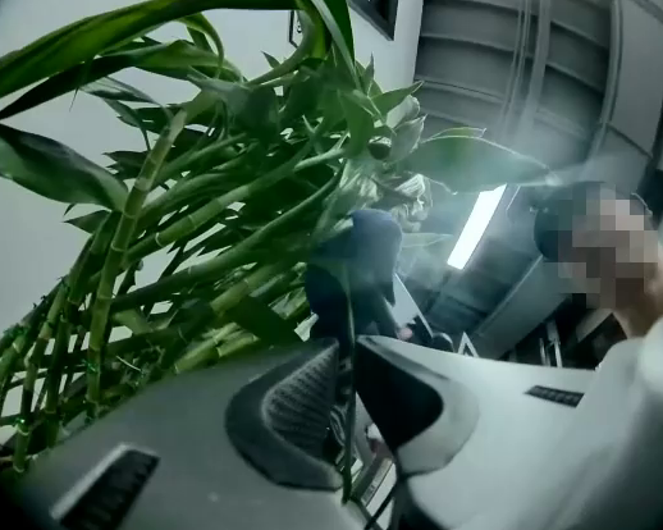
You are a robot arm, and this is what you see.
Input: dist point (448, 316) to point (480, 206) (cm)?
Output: 218 centimeters
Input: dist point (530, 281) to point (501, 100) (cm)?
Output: 193 centimeters
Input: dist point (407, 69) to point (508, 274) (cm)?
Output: 278 centimeters
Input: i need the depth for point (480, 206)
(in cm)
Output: 153 centimeters
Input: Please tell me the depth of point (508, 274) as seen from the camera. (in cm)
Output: 200 centimeters
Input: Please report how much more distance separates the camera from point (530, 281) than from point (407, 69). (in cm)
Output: 24 centimeters
